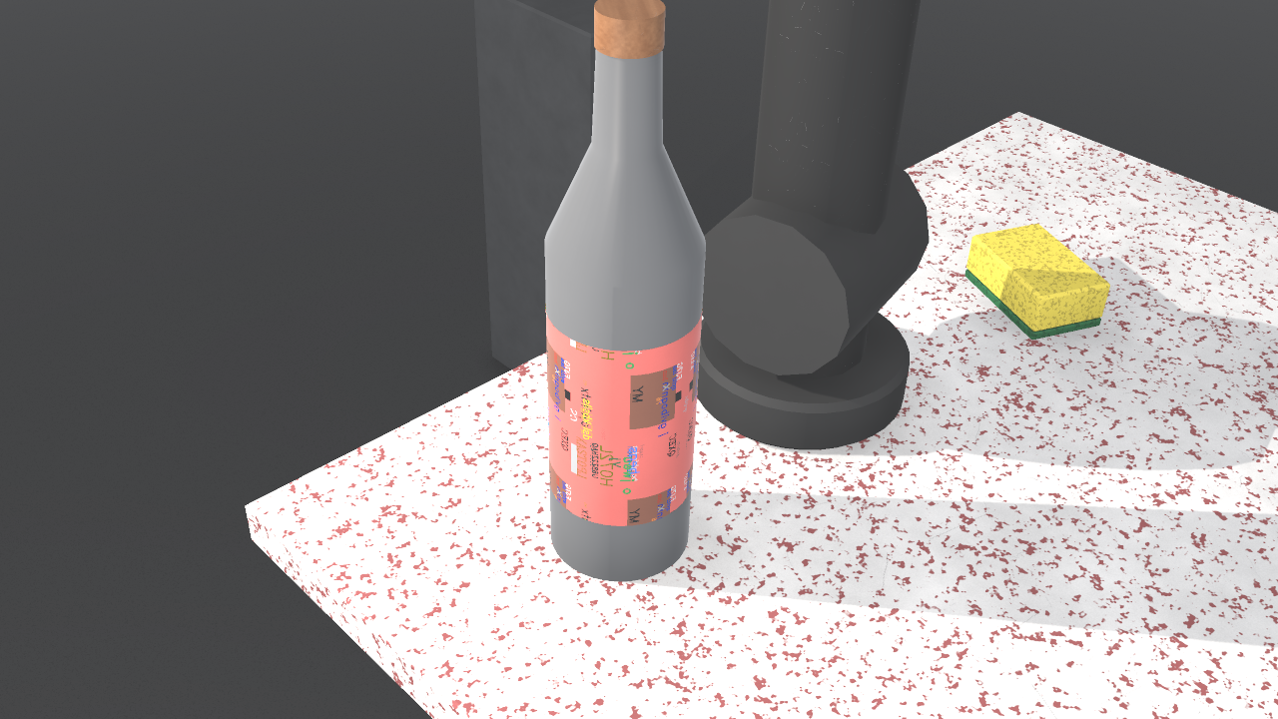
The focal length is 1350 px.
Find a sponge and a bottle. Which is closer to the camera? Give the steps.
Sponge: at (1036, 281), depth ≈ 89.8 cm
Bottle: at (623, 322), depth ≈ 61.5 cm
Comparison: 61.5 < 89.8
Answer: bottle
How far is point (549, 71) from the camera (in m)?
1.963
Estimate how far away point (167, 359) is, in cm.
239.8
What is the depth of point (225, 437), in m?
2.225
